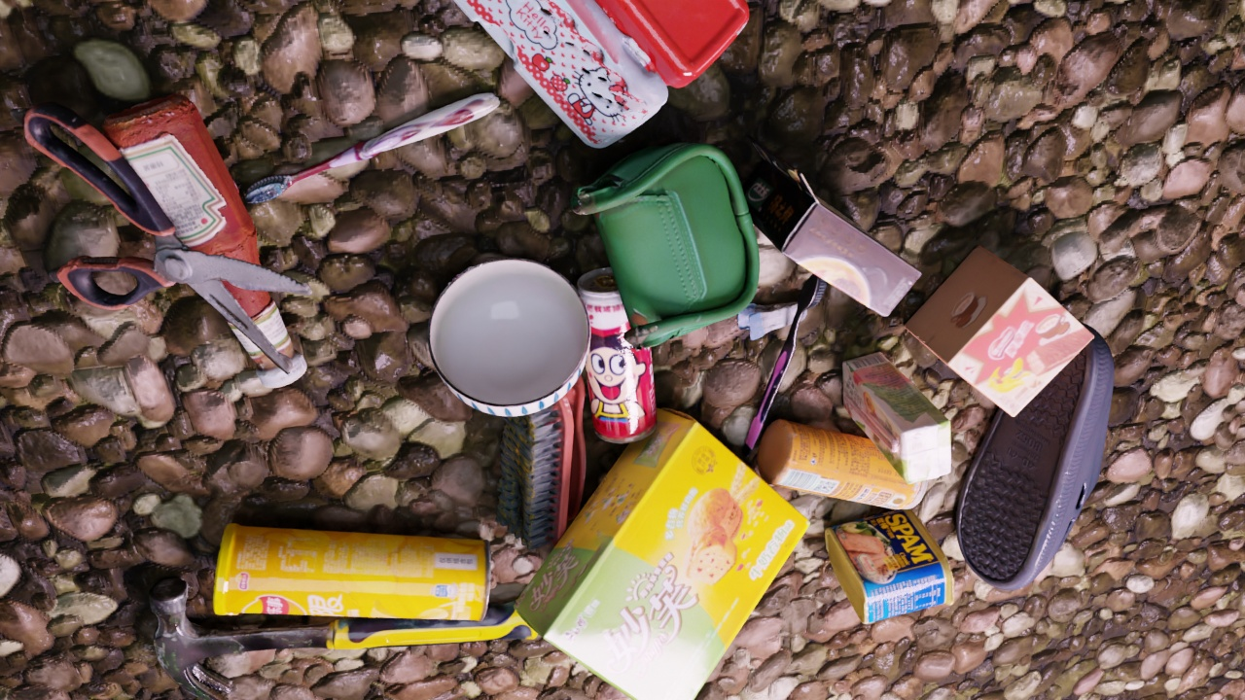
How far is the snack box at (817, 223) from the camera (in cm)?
65.3
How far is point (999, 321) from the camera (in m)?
0.711
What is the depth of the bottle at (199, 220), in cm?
60.6
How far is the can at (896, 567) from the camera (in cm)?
82.9
